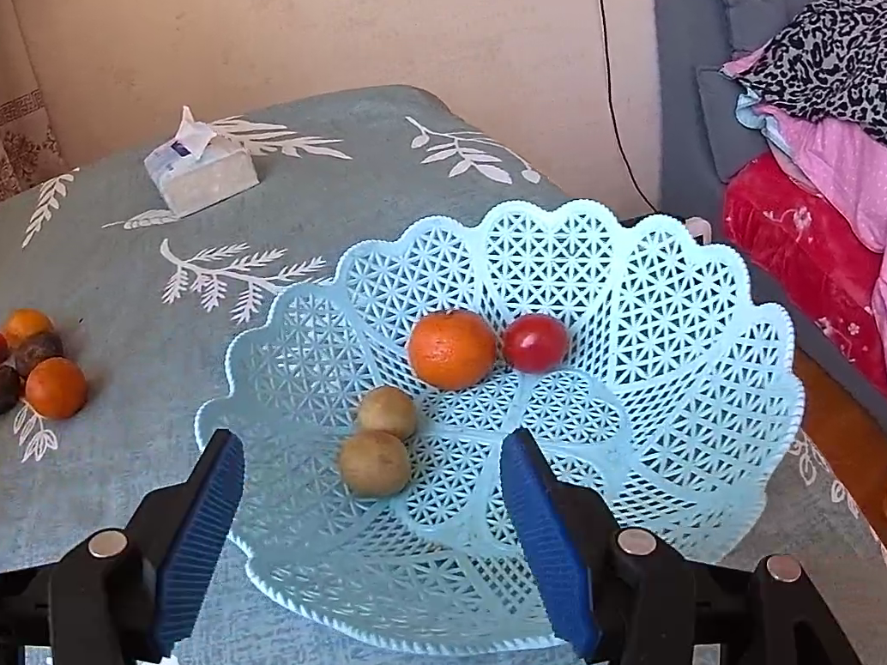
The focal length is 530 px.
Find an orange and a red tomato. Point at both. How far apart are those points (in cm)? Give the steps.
Orange: at (451, 347), depth ≈ 22.6 cm
Red tomato: at (537, 339), depth ≈ 22.3 cm
Gap in the image plane ≈ 3.8 cm
Depth gap = 22.6 - 22.3 = 0.3 cm
Straight-line distance = √(gap in the image plane² + depth gap²) = √(3.8² + 0.3²) = 3.8 cm
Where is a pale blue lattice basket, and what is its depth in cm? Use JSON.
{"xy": [671, 409], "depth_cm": 18.1}
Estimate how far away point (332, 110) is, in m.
0.642
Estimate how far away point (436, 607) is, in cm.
13.6
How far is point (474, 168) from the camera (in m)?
0.429
